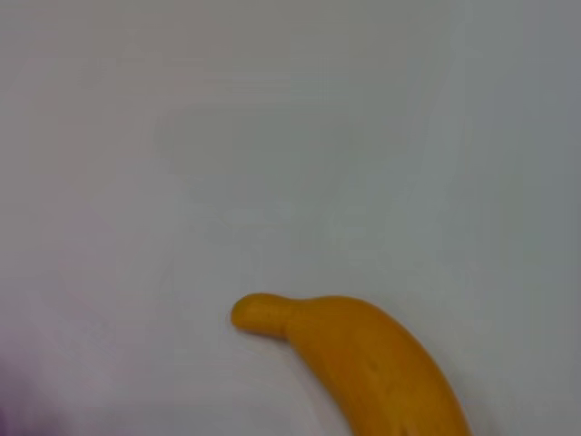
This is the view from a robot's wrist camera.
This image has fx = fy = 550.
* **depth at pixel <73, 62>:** 318 mm
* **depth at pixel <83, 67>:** 315 mm
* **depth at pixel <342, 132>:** 270 mm
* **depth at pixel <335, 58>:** 297 mm
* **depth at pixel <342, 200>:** 249 mm
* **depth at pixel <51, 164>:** 279 mm
